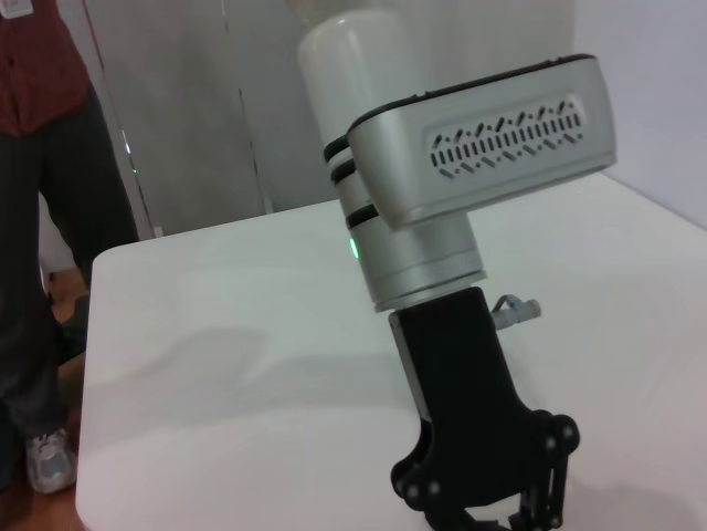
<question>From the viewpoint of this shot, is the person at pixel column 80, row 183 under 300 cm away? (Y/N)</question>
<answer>Y</answer>
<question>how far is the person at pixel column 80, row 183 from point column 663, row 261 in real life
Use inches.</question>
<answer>It's about 42.8 in.</answer>
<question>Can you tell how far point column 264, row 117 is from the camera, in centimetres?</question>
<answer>Roughly 181.0 cm.</answer>
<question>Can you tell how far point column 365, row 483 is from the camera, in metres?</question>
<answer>I'd estimate 0.417 m.</answer>
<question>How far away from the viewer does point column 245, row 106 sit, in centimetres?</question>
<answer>Roughly 178.6 cm from the viewpoint.</answer>
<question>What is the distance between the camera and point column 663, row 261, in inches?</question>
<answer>Point column 663, row 261 sits about 24.2 in away.</answer>
